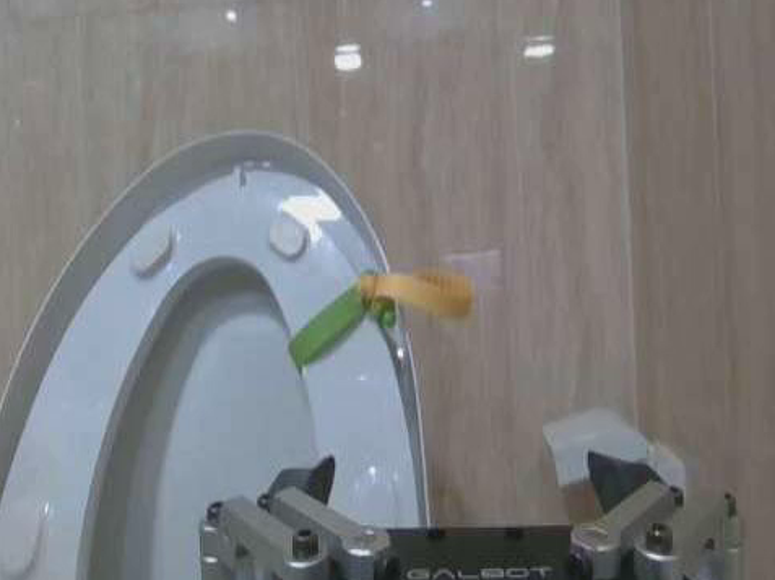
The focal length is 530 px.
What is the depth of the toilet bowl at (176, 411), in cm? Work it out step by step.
Real size ≈ 36.0 cm
Edge pixels: (0, 411), (416, 411)
Apparent size = 416 − 0 = 416 px
Depth = focal length × real size / apparent size = 530 × 36.0 / 416 = 45.9 cm
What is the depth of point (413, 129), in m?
0.763
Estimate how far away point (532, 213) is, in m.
0.768
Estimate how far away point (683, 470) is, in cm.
62.4
